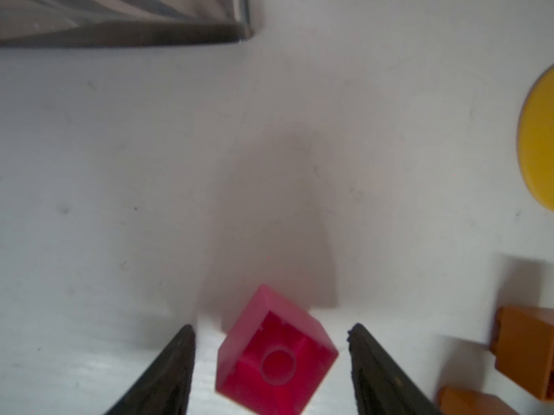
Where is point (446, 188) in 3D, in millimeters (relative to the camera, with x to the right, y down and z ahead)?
(80, -8, 112)

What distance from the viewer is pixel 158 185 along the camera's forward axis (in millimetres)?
89

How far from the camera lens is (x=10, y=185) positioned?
0.079 meters

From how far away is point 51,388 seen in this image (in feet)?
0.291

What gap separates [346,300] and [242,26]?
113 millimetres

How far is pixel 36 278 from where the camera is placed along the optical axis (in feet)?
0.275

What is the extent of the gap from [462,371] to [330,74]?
0.151 metres

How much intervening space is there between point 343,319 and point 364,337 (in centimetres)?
2.5

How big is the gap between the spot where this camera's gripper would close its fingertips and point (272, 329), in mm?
14

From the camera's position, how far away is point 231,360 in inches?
3.28

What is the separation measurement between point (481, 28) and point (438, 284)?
11.3 cm

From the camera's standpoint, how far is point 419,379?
0.391 feet

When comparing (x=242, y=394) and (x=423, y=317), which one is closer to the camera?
(x=242, y=394)

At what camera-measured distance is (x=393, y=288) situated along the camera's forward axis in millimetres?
112

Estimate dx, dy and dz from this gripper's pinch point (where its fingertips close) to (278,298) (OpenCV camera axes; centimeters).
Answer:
(0.4, -1.4, 0.2)

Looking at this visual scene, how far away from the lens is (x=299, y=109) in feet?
0.314

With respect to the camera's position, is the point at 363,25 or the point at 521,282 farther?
the point at 521,282

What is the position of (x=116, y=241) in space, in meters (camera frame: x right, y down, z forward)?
(-0.061, 0.012, 0.088)

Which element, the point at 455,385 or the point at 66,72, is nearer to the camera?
the point at 66,72

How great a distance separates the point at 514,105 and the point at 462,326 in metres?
0.105

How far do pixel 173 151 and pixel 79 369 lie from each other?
0.087m

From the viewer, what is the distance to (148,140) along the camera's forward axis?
0.086 meters

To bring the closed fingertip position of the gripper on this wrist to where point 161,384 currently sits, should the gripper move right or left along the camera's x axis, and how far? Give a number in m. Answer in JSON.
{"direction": "left", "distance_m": 0.030}

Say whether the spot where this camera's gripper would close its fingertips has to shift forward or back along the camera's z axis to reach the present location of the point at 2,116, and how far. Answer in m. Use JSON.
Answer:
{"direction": "back", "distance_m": 0.019}

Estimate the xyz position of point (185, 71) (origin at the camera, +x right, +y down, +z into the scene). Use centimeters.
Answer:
(-3.5, -4.8, 8.6)
